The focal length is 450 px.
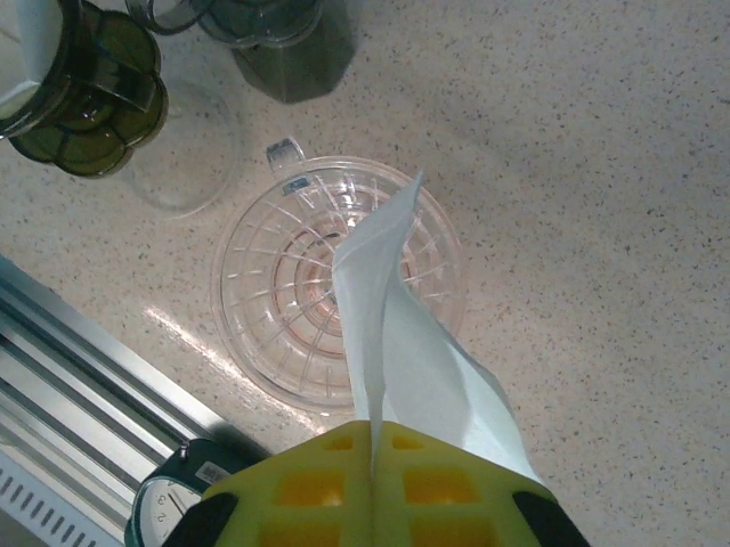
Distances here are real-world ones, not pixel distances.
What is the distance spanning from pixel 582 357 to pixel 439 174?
0.575 feet

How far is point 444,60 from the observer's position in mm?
341

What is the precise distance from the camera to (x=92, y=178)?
244 millimetres

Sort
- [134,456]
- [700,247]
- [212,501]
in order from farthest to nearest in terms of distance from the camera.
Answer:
[134,456] > [700,247] > [212,501]

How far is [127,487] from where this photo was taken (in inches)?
14.26

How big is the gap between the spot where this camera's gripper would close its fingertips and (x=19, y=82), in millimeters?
180

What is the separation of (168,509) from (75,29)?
296 mm

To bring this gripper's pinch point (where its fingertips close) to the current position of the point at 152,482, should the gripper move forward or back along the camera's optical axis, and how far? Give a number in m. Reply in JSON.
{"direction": "forward", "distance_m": 0.208}

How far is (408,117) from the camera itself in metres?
0.34

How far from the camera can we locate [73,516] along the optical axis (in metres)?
0.36

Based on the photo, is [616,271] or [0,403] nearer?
[616,271]

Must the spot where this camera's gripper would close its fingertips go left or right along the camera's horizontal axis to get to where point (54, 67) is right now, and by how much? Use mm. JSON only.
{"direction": "left", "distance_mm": 118}

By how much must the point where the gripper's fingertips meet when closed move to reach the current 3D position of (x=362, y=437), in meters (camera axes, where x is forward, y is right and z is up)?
(-0.012, -0.002, 0.006)

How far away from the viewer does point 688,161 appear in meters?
0.33

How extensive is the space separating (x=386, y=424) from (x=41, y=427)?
403 mm

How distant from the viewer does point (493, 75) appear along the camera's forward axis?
0.34 metres

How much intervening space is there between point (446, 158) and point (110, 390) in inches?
12.94

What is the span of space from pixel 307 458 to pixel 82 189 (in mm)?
381

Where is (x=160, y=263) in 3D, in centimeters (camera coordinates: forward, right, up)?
(35.9, -16.6, 1.2)

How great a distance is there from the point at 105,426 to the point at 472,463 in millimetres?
385

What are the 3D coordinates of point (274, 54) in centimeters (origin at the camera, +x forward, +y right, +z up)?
(34.7, -7.2, 17.5)

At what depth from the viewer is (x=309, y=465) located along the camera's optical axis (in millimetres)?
71

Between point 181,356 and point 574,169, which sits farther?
point 181,356

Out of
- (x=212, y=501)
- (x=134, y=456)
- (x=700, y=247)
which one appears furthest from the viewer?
(x=134, y=456)

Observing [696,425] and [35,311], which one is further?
[35,311]

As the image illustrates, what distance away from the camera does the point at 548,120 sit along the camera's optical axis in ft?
1.10

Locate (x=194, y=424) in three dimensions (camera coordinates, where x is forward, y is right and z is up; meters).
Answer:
(0.358, -0.139, -0.118)
